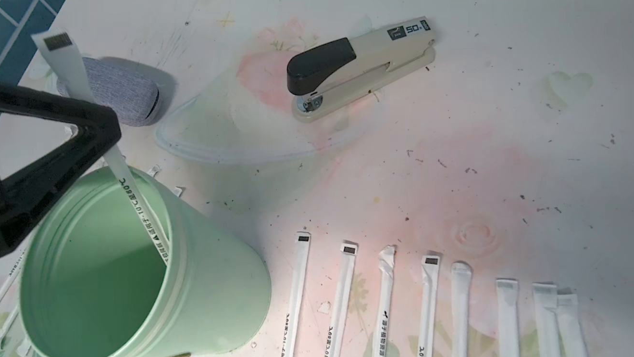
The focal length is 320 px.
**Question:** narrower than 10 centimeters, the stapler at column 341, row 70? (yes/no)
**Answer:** yes

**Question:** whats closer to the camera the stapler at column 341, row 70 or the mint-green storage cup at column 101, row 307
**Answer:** the mint-green storage cup

